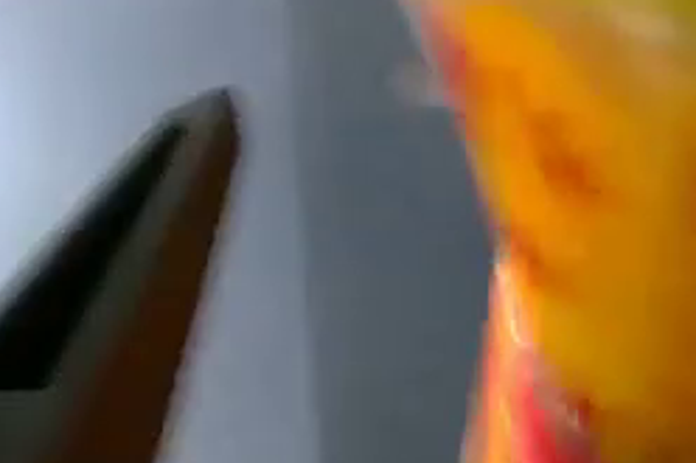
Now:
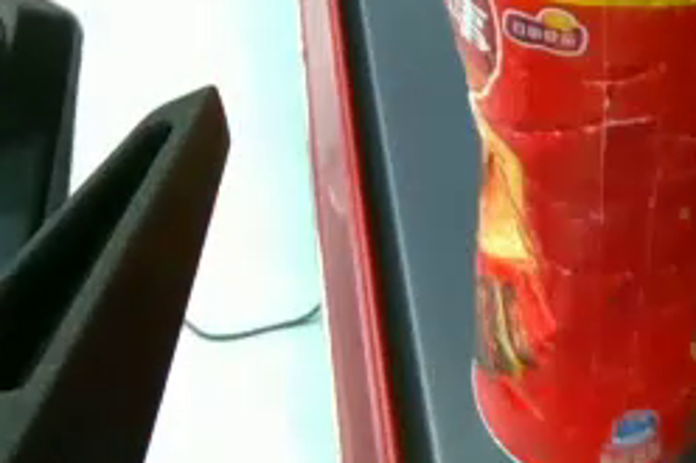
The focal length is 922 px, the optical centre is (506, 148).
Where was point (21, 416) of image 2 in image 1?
on the gripper
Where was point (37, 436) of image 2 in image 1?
on the gripper
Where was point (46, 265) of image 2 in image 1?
on the gripper
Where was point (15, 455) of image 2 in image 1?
on the gripper
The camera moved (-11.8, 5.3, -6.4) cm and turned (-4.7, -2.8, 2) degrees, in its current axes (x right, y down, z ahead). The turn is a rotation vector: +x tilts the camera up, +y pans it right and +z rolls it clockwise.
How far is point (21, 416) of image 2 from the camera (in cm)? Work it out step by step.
Match in image 1: it moves with the camera, so can't triangulate
Depth ≈ 7.6 cm
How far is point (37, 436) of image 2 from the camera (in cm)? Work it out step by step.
Match in image 1: it moves with the camera, so can't triangulate
Depth ≈ 7.6 cm
